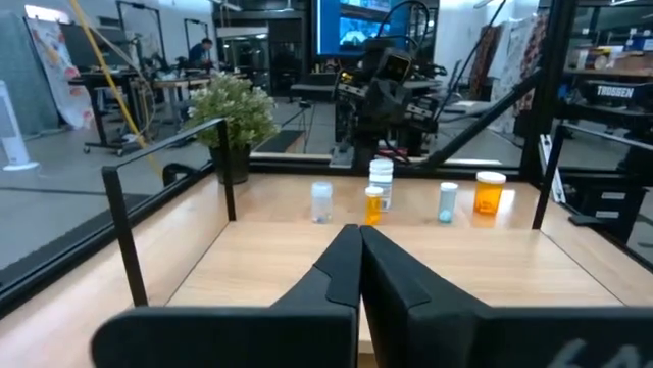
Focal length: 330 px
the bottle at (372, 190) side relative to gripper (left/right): right
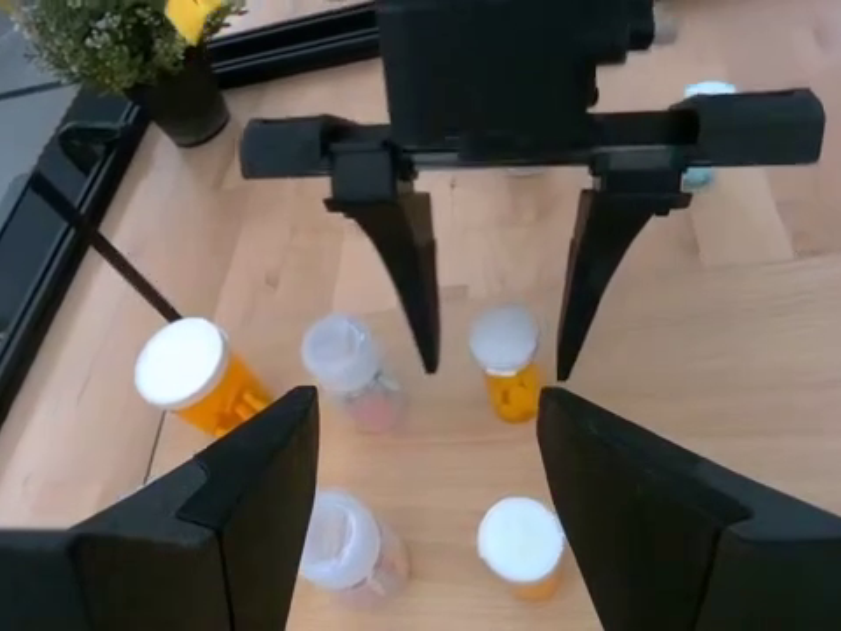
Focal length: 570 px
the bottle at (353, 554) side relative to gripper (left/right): left
